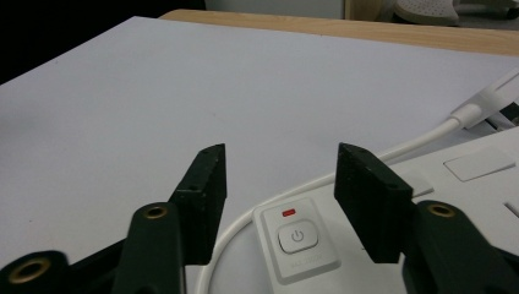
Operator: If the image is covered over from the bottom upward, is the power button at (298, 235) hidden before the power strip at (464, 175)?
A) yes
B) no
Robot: A
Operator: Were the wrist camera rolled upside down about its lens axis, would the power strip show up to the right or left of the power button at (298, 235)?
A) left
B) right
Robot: A
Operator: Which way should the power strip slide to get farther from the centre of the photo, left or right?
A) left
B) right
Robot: B
